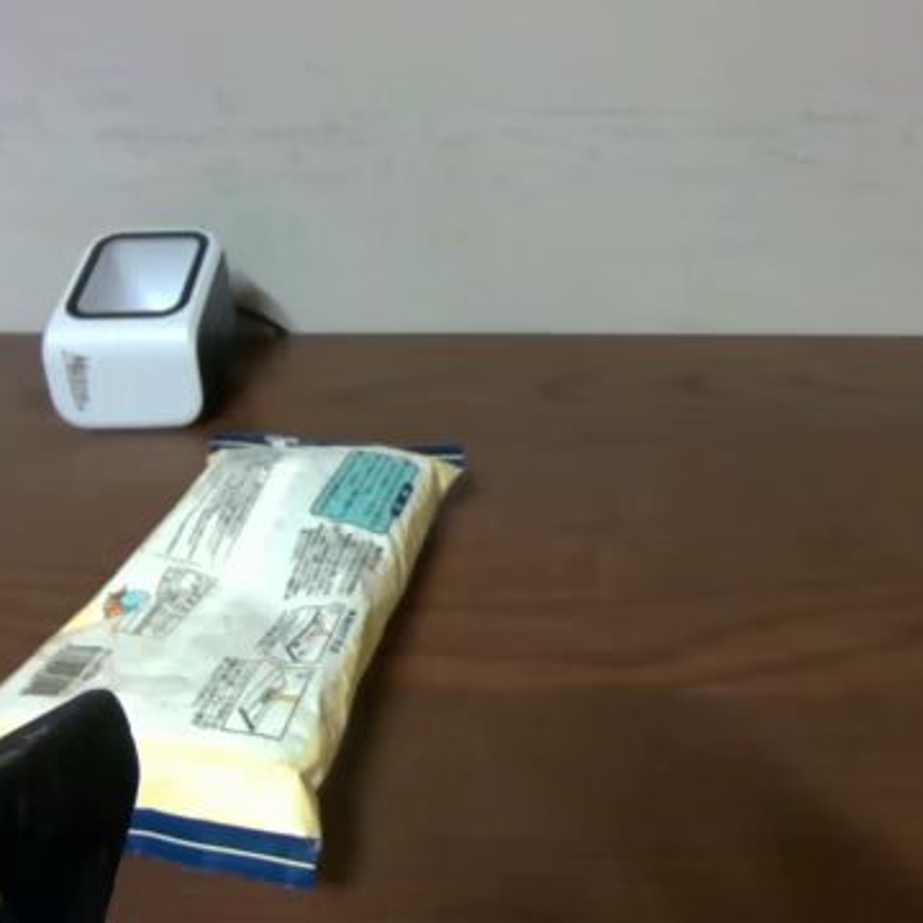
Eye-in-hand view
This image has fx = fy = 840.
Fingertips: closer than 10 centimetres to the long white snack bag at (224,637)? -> nope
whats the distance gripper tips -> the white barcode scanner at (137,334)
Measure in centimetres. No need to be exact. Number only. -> 45
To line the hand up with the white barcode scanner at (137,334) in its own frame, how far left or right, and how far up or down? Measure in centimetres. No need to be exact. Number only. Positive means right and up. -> [-23, -6]
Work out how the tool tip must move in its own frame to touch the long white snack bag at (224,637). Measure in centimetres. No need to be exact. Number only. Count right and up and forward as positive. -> [-11, -10, 16]
